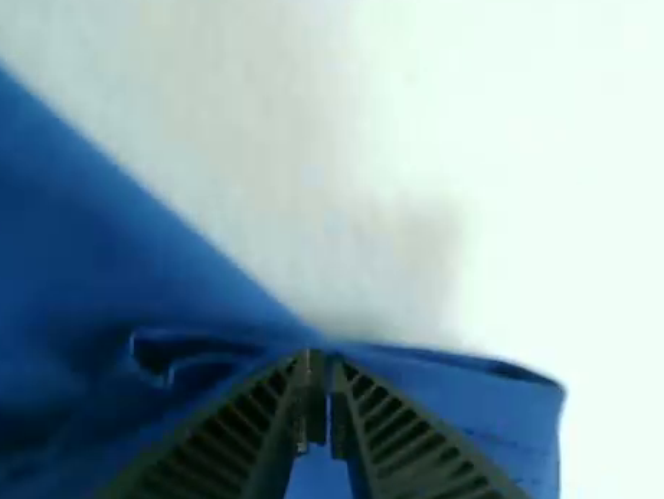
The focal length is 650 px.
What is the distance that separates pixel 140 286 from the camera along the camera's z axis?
141 millimetres

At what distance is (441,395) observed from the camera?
14.2 centimetres

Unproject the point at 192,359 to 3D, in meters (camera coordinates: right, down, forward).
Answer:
(-0.030, 0.024, 0.142)

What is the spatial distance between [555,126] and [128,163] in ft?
0.310

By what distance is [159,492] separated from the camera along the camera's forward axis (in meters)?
0.091

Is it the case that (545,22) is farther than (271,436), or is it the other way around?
(545,22)

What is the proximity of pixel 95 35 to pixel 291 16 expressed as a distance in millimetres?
40

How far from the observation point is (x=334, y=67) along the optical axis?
142 millimetres

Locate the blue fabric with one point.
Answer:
[18, 368]

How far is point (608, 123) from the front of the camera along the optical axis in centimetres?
14.7

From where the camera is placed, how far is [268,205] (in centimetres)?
14.6

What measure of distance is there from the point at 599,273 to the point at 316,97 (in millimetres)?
78

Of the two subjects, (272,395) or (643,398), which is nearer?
(272,395)

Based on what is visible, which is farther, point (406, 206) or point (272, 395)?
point (406, 206)

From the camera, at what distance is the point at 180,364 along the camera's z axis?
14.2 cm

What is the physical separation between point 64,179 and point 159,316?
1.34 inches

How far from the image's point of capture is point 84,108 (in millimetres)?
141

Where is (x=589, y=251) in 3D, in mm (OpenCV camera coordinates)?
(61, 0, 151)
